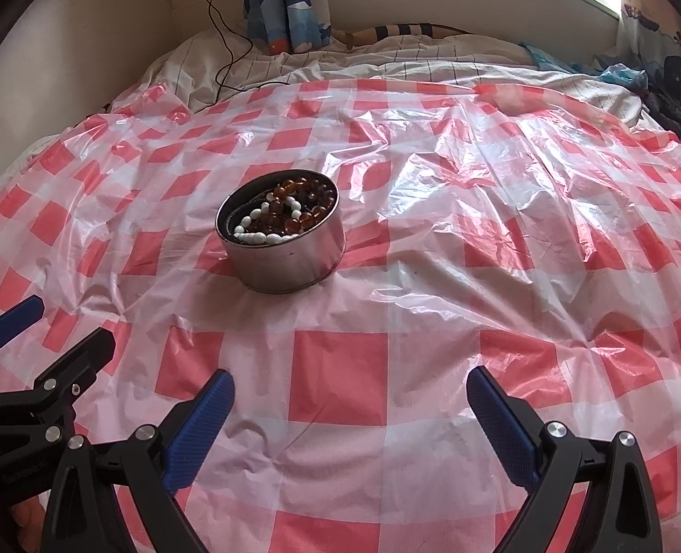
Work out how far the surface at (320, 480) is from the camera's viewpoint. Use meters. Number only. 0.12
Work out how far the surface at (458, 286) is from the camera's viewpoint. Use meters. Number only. 0.18
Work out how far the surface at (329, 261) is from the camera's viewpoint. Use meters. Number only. 0.21
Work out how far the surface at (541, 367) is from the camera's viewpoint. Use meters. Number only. 0.14
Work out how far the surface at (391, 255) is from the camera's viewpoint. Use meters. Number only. 0.20
